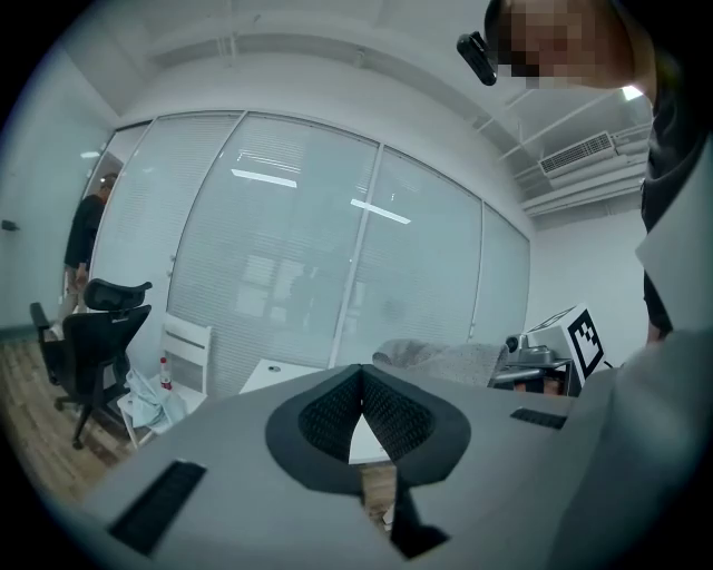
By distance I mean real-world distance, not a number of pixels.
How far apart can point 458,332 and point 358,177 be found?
53.49 inches

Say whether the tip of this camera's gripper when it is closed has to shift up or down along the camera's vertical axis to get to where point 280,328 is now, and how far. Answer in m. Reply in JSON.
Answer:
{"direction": "down", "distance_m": 0.199}

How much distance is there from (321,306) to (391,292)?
440 mm

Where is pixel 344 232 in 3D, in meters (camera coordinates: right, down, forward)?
(-0.076, -0.314, 0.983)

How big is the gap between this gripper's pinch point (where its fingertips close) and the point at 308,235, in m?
0.93

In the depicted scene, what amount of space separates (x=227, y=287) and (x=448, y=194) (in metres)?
1.72

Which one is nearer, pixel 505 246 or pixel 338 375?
pixel 338 375

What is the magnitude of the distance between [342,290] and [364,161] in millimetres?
905

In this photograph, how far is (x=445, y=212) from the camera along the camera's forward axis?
1.19 m

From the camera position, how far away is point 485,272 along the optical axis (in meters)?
1.28

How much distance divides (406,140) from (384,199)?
0.69 metres

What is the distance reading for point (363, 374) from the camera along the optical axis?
96 mm

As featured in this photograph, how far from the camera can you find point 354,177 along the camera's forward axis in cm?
100.5

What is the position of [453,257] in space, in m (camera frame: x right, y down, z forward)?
(0.742, -0.205, 1.185)

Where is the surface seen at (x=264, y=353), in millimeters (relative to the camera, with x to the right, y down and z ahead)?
(-533, 398, 855)

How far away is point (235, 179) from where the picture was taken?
2.648 ft

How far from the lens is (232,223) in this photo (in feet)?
2.66

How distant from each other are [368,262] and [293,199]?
23.19 inches

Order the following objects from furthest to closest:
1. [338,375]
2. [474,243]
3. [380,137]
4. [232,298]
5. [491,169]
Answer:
[491,169] > [474,243] > [380,137] > [232,298] > [338,375]

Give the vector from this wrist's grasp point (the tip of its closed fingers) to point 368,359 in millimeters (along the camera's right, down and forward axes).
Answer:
(59, 415, 889)

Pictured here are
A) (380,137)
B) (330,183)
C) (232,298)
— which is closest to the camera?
(232,298)

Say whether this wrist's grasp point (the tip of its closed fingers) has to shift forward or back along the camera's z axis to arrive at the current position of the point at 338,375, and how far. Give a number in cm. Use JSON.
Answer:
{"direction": "back", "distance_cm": 2.1}

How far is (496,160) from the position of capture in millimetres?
1486

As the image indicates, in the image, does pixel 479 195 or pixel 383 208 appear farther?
pixel 479 195

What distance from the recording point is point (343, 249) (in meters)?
0.98

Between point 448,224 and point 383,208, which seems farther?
point 448,224

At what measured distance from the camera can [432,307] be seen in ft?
3.68
